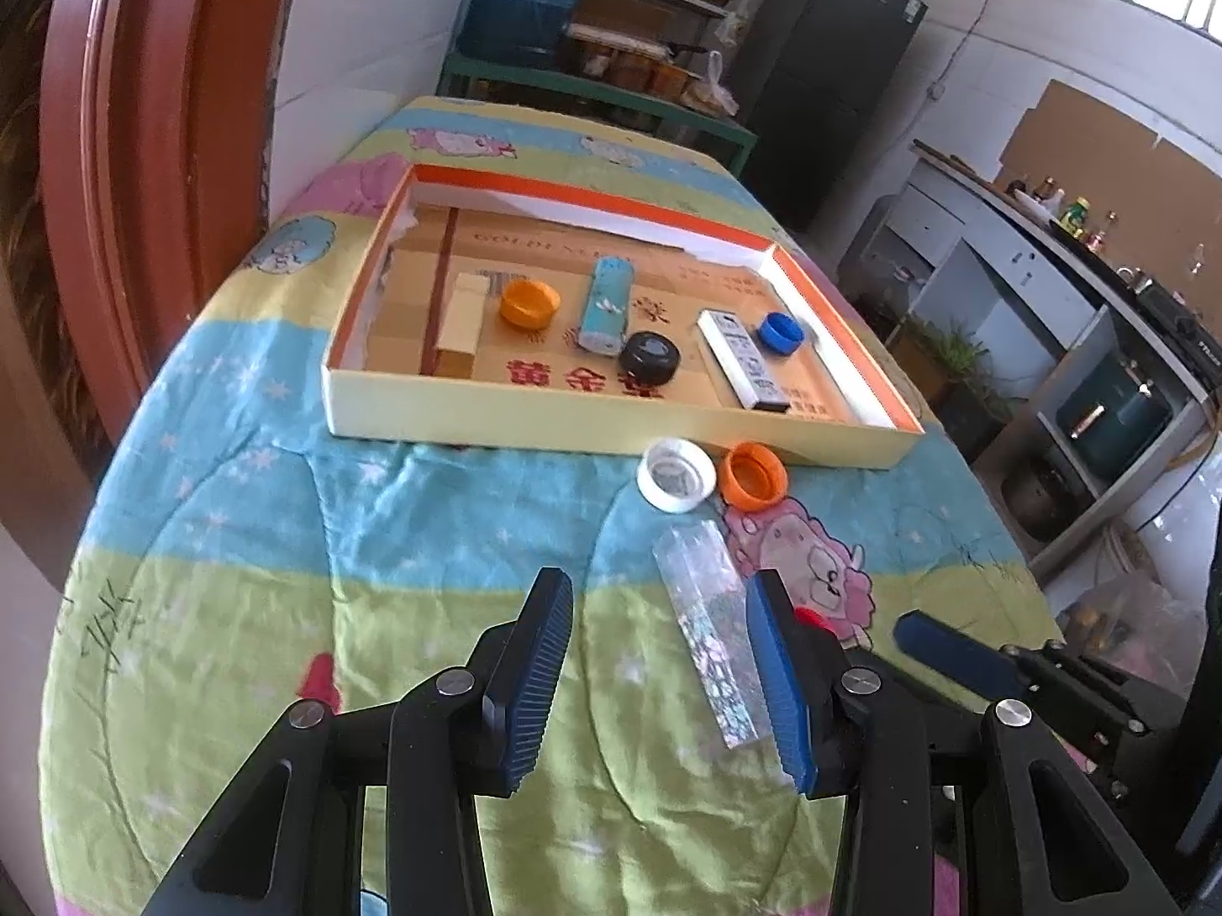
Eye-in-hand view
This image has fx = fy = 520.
Query: Is the measured width of the white cap at (674, 476) above 0.01 m?
Result: yes
Query: For the orange cap at (754, 480) to reach the location of the white cap at (674, 476), what distances along the camera's left/right, up/down and forward/back are needed? Give it in meters.
Result: 0.037 m left, 0.003 m up, 0.019 m back
